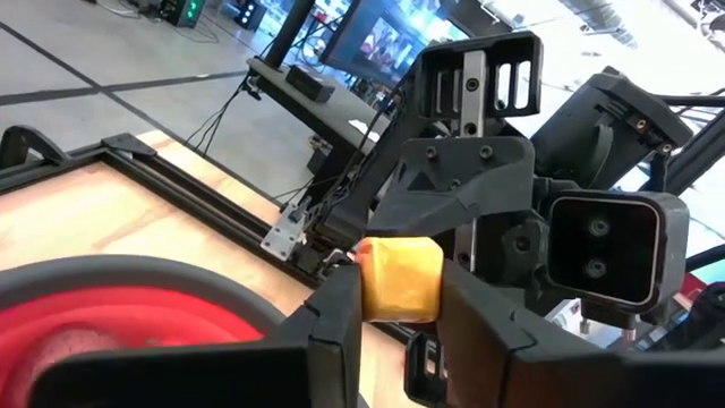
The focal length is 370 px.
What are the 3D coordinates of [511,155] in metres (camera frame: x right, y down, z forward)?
(0.061, -0.022, 0.154)

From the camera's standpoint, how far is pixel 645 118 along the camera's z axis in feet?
0.67

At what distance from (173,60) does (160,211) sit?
3353mm

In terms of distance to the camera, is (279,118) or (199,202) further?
(279,118)

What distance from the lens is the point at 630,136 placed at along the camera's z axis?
208 mm

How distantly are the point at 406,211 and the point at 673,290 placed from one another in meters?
0.13

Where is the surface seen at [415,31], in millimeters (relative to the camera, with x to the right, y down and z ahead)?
(164, -585, 1210)

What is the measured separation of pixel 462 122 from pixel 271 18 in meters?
5.86

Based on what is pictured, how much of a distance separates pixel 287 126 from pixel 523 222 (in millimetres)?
3617

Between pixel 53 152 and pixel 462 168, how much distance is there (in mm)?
556

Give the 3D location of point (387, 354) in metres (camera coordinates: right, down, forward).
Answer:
(0.037, 0.241, 0.604)

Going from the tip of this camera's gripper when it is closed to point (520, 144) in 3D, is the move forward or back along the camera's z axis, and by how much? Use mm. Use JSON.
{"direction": "forward", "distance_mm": 43}

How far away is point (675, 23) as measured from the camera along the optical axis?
3760 millimetres

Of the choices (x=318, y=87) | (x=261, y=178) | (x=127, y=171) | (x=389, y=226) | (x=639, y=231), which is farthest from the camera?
(x=261, y=178)

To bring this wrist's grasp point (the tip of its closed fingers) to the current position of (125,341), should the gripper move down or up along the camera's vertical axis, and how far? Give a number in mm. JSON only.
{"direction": "down", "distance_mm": 50}

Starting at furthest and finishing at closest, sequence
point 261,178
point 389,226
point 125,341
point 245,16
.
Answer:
point 245,16 → point 261,178 → point 125,341 → point 389,226

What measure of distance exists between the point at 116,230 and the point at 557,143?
1.694ft

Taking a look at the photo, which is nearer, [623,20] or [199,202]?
[199,202]

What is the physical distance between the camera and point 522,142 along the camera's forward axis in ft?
0.50

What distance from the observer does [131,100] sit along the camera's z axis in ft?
7.79

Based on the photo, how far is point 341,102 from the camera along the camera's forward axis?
47.45 inches

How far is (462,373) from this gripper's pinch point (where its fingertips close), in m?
0.04

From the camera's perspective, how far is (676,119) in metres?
0.20

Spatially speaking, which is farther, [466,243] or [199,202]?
[199,202]

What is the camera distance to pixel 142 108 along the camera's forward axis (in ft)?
7.76

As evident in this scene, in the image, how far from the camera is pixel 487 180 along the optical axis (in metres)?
0.15

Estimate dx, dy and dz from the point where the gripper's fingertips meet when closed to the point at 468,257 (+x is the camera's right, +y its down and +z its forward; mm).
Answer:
(40, 5, 68)
